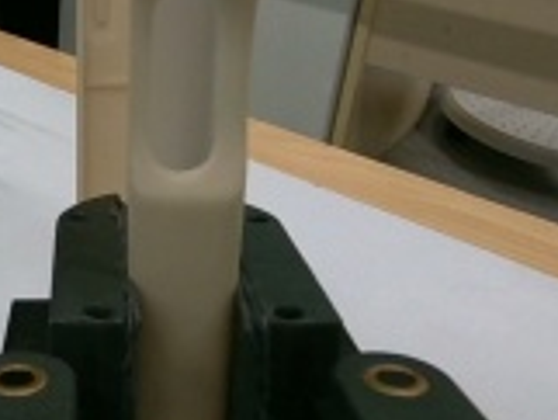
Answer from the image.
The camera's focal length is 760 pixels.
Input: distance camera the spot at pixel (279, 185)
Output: 43.8 cm
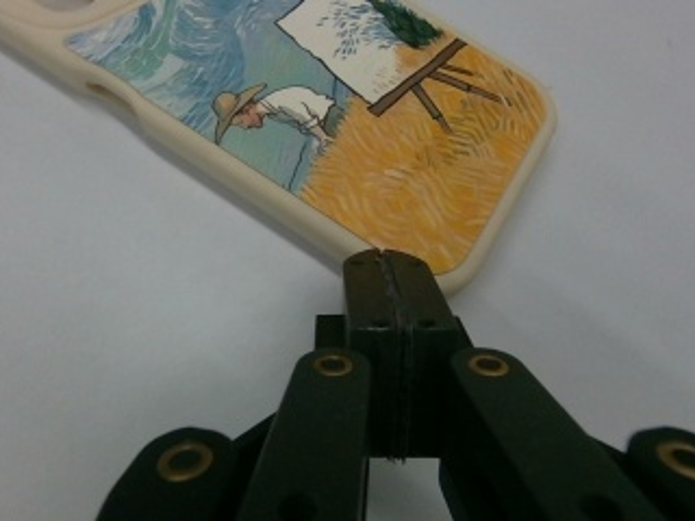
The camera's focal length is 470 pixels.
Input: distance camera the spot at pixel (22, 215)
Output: 10.9 cm
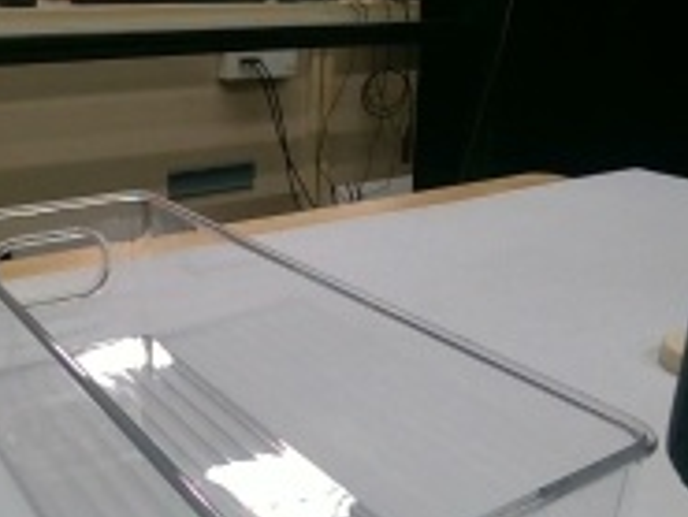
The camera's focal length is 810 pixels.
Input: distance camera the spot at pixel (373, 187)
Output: 204.0 cm
